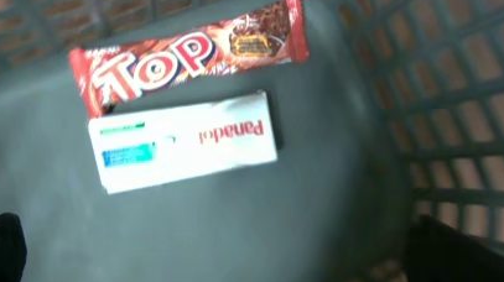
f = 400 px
If the robot picked up the white Panadol box at [166, 145], which way would it have to carry it in the image to reach the red-brown snack packet, down or up? Answer: up
With the red-brown snack packet as the goal, is the required motion of the white Panadol box at [166, 145] to the left or to the right in the image? Answer: right
Is the width of the white Panadol box at [166, 145] greater than 3 cm? Answer: yes
